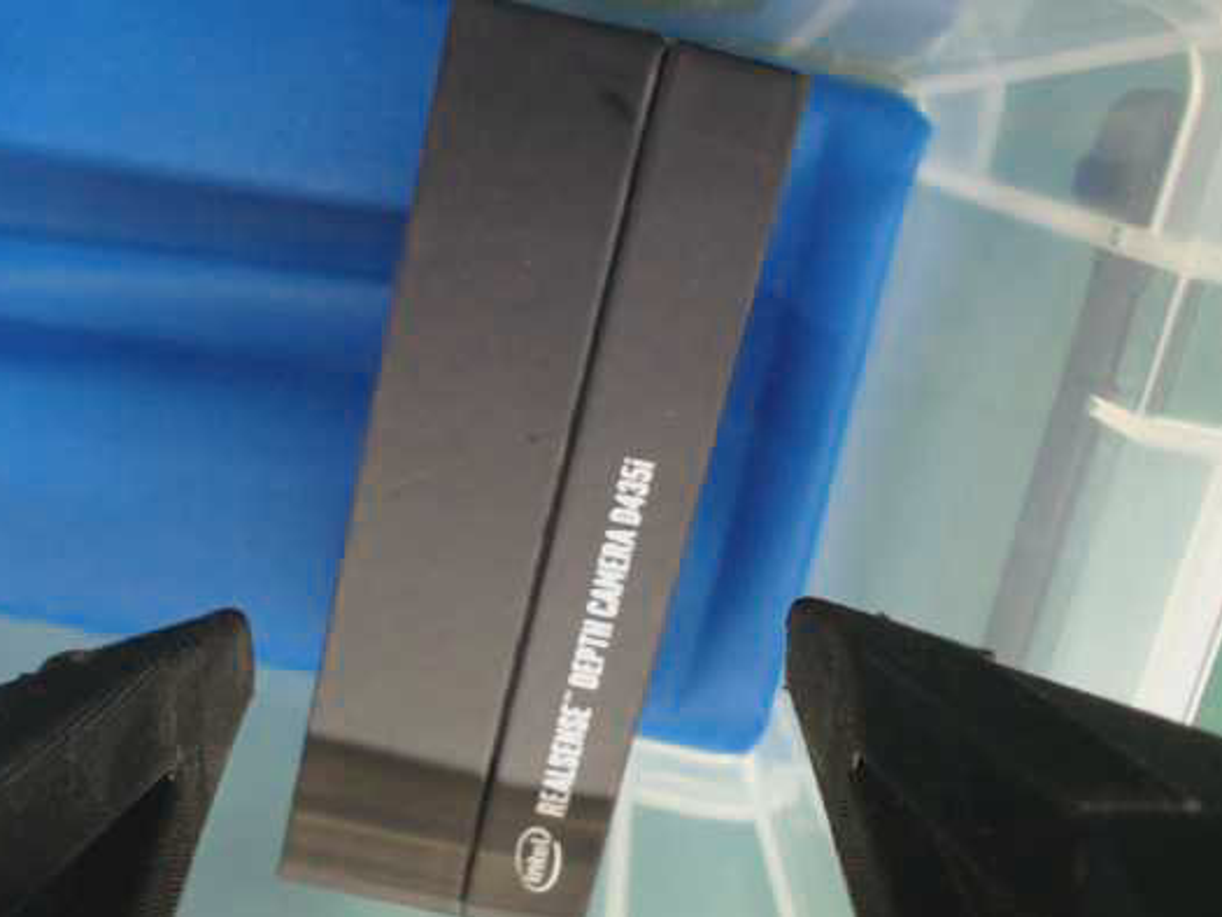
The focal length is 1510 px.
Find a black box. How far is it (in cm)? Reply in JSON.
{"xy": [543, 466], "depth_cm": 23.0}
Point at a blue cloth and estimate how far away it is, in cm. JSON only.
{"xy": [64, 350], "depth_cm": 32.4}
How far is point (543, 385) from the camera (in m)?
0.226
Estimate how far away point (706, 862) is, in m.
0.356
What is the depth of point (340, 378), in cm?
32.3
